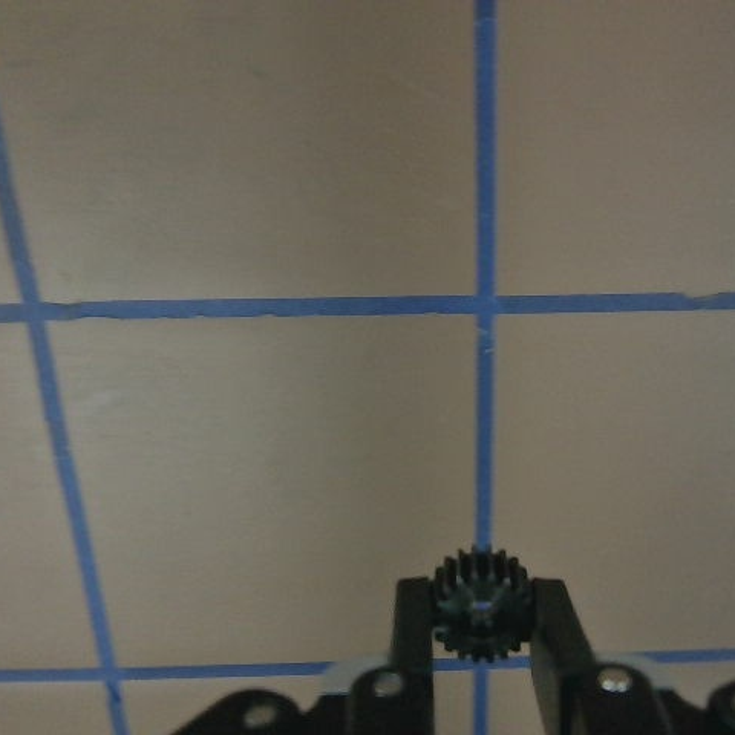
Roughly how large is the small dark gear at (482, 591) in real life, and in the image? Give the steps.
Real size ≈ 2.2 cm
Endpoints: (482, 552), (482, 659)
Size in pixels = 659 − 552 = 107 px
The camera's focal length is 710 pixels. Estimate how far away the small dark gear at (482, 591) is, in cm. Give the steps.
Distance = focal length × real size ÷ size in pixels = 710 × 2.2 ÷ 107 = 14.6 cm
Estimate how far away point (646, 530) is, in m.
0.429
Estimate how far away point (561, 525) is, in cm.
42.6
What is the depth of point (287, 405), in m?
0.394
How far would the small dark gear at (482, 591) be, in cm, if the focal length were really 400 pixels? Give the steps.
Distance = focal length × real size ÷ size in pixels = 400 × 2.2 ÷ 107 = 8.2 cm
